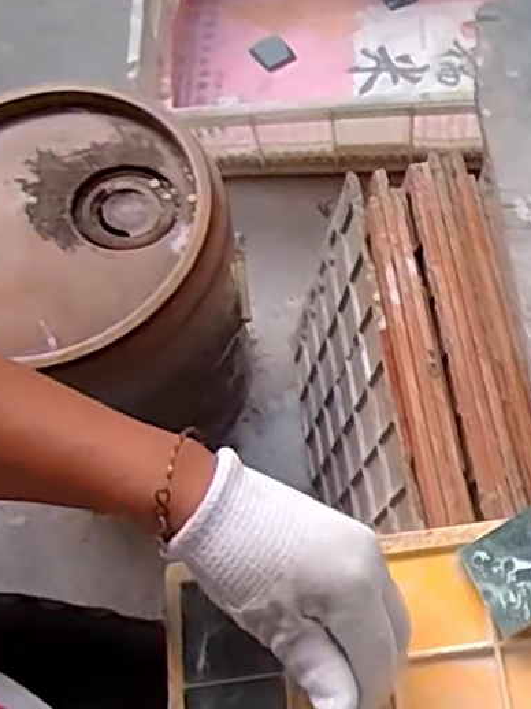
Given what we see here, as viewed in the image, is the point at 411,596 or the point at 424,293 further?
the point at 424,293

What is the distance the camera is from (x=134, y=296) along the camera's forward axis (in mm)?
671

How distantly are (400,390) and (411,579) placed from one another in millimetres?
233

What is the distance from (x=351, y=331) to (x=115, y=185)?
0.24 meters

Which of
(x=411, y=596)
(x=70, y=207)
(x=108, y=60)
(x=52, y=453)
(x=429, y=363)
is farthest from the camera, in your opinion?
(x=108, y=60)

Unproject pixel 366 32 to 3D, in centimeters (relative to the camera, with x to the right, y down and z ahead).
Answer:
(13.5, -42.3, 109.2)

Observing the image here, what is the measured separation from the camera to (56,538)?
97.1cm

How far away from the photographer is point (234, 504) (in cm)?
36.5

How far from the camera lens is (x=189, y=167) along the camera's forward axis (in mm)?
726

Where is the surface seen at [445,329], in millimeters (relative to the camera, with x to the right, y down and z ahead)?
(141, -20, 639)

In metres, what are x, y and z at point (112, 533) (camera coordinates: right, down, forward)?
(-0.169, 0.202, 0.967)

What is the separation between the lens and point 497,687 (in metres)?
0.40

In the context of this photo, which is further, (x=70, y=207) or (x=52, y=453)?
(x=70, y=207)

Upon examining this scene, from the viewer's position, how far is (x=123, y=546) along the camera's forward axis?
974 mm

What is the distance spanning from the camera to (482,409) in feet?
1.99

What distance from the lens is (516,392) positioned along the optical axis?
621 millimetres

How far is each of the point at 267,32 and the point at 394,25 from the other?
168mm

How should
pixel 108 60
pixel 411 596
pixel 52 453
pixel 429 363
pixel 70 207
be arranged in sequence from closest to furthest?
pixel 52 453, pixel 411 596, pixel 429 363, pixel 70 207, pixel 108 60

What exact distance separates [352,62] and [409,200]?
1.549 ft

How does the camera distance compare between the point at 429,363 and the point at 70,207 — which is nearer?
the point at 429,363

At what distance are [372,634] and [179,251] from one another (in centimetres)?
41.9

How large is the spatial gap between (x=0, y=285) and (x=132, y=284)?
4.14 inches

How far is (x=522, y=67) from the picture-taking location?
54.2cm
